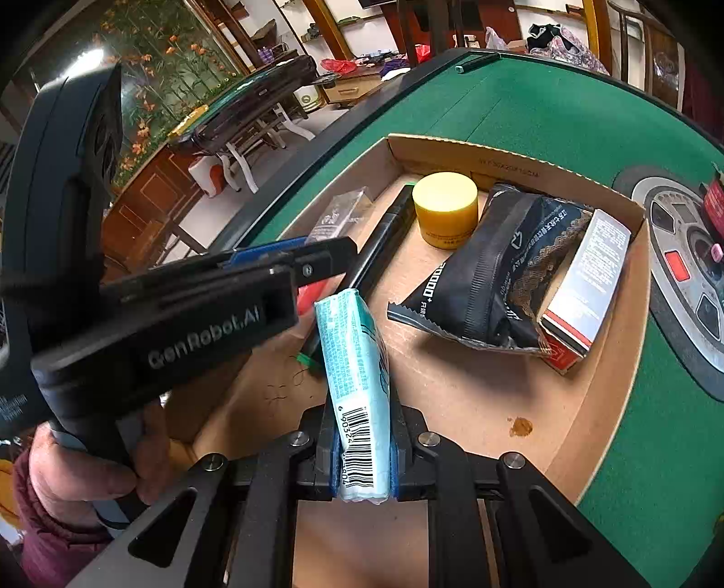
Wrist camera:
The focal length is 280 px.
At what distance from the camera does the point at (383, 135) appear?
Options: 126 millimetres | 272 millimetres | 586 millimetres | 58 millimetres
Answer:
272 millimetres
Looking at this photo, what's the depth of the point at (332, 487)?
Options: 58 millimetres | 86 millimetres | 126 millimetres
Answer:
58 millimetres
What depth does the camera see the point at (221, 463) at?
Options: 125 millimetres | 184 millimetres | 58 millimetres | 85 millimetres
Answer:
58 millimetres
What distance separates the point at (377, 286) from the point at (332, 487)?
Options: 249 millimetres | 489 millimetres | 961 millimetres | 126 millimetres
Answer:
126 millimetres
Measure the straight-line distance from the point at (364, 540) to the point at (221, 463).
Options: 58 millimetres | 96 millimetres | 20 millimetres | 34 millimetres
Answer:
96 millimetres
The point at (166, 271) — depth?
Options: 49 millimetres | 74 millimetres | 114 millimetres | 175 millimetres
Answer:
114 millimetres
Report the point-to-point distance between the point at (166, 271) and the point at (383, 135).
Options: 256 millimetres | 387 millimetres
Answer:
256 millimetres
